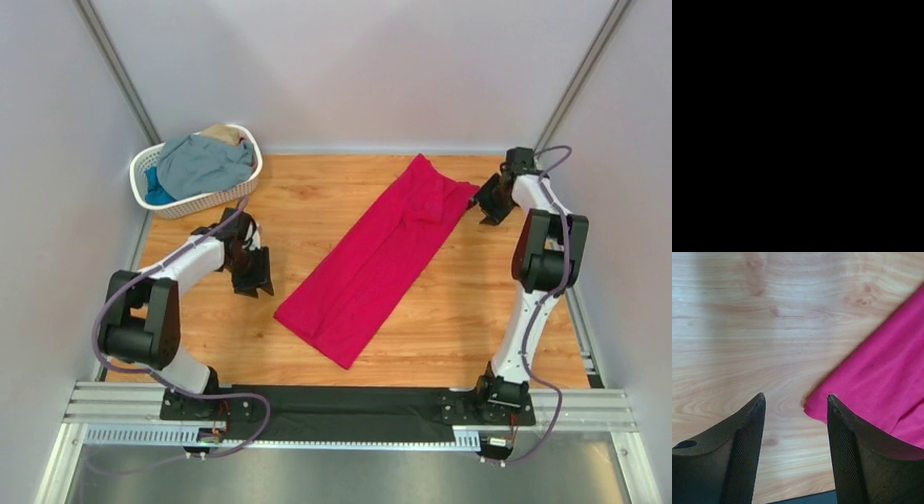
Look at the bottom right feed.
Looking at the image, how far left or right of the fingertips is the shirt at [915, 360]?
That's 0.122 metres right.
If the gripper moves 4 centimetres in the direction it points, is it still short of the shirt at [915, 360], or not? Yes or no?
yes
